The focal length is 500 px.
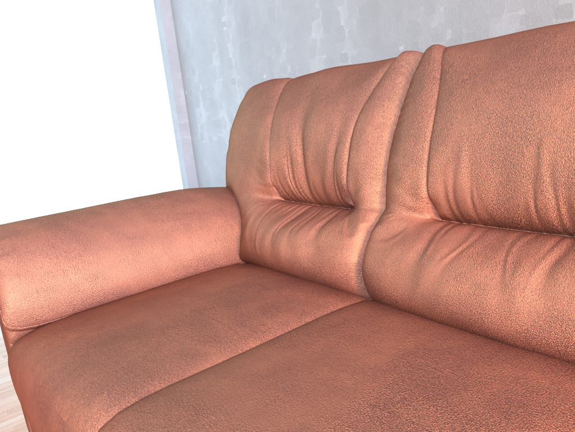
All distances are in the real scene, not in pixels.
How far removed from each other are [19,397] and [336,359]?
73 centimetres

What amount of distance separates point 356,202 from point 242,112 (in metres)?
0.60

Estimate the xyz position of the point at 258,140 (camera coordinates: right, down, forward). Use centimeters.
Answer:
(-9, -22, 145)

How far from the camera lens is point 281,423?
26.2 inches

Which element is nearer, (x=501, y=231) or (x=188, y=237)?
(x=501, y=231)

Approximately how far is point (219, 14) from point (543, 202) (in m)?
2.92

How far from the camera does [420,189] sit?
100 centimetres

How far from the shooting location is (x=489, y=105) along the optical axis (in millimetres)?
891

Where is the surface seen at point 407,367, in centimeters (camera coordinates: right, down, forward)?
(19, 23, 77)

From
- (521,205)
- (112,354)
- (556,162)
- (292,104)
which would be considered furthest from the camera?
(292,104)

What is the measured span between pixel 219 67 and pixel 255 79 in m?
0.43

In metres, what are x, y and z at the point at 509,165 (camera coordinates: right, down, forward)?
(0.38, -0.09, 0.86)

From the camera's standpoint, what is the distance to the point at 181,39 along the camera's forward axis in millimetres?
3752

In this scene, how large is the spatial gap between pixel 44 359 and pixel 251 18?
2.52m

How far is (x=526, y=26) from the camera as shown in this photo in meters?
1.79

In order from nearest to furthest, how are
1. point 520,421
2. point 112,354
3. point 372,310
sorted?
point 520,421
point 112,354
point 372,310

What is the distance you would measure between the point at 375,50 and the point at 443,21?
0.38 meters

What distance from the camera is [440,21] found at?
6.71 feet

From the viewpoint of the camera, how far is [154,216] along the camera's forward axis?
1.42 m

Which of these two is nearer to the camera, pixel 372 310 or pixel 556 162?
pixel 556 162

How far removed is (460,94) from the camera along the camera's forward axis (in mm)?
953

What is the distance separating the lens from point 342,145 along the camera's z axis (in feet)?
3.87

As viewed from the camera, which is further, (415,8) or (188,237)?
(415,8)
